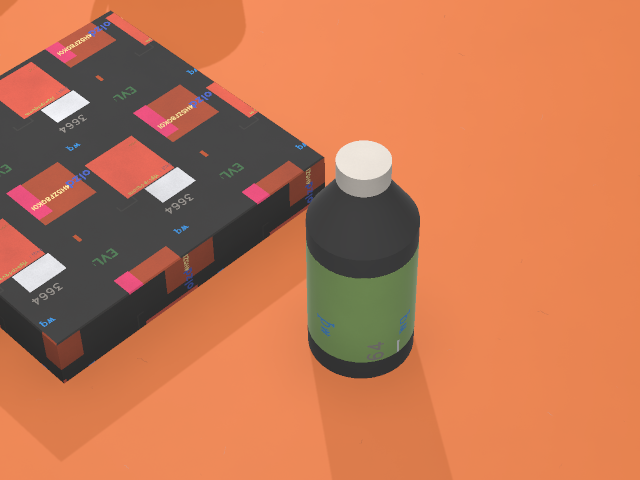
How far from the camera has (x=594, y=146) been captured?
107.3 cm

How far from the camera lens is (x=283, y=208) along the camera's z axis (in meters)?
1.013

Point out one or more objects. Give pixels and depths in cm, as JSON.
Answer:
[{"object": "box", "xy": [128, 189], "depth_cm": 99.7}]

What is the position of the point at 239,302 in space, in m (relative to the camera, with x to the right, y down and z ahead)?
(-0.049, 0.038, 0.982)

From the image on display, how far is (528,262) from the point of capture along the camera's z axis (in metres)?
1.002

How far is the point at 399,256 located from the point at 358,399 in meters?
0.102

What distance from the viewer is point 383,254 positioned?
867mm

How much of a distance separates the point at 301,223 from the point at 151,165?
101mm

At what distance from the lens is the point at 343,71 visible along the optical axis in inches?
44.33

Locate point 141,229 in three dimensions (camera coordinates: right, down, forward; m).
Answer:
(-0.107, -0.006, 0.974)

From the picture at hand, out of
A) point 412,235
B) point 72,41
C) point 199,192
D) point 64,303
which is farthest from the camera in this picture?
point 72,41

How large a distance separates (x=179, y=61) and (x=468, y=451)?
343 millimetres

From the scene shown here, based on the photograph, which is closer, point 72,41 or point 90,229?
point 90,229

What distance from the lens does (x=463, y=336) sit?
3.156 feet

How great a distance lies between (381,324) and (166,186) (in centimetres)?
17.7

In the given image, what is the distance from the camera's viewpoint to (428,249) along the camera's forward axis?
1010 mm

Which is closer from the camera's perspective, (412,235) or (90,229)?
(412,235)

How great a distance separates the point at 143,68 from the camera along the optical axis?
107.5 centimetres
